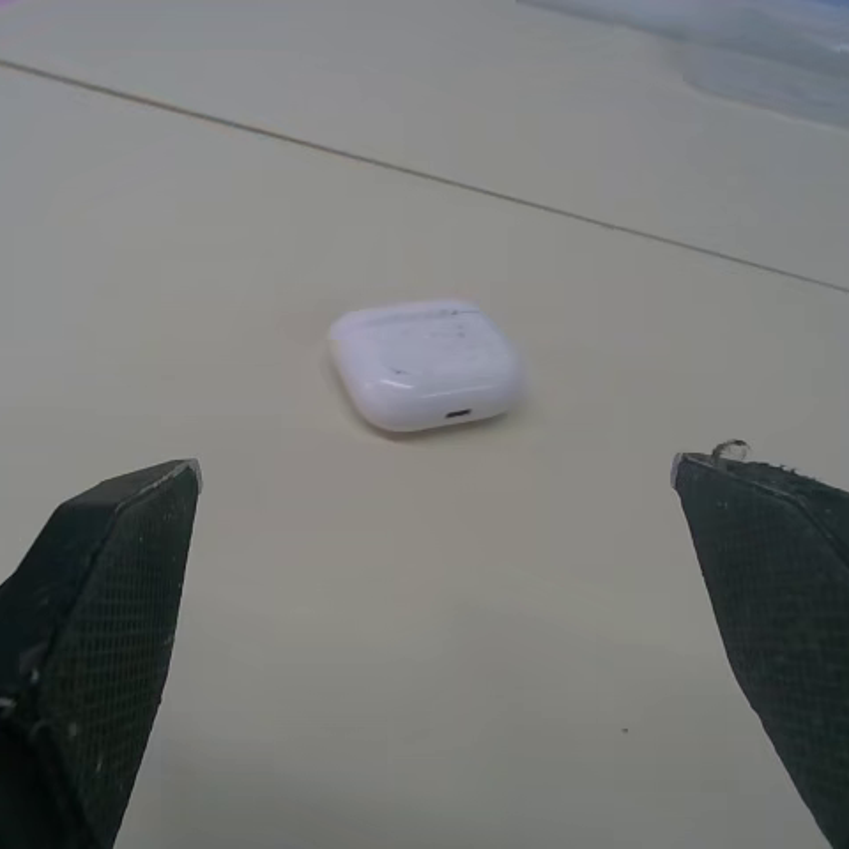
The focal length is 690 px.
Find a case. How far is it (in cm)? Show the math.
Position in the image: (427, 365)
Edge pixels: (341, 381), (513, 346)
Size in the image = √((513 - 341)² + (381 - 346)²) = 176 px
Real size ≈ 4.9 cm
Depth = focal length · real size / size in the image = 690 · 4.9 / 176 = 19.2 cm
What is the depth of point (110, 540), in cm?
7.0
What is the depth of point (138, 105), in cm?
32.1
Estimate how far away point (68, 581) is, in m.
0.064
